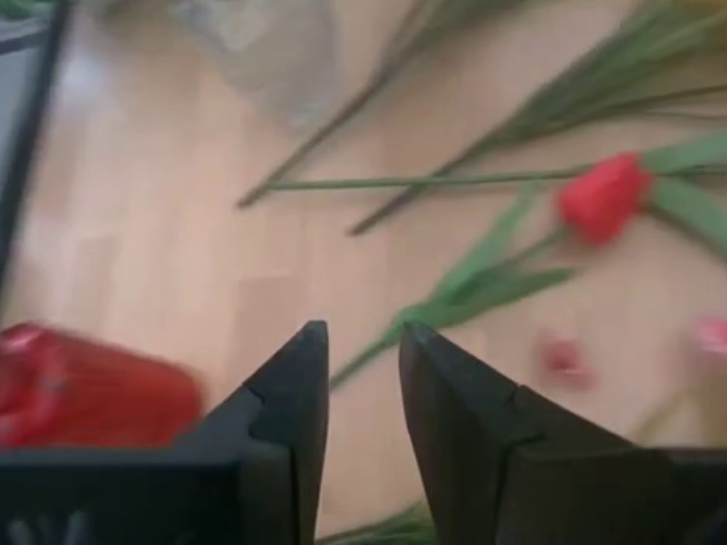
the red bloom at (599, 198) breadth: 4.1 centimetres.
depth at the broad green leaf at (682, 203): 24.6 centimetres.
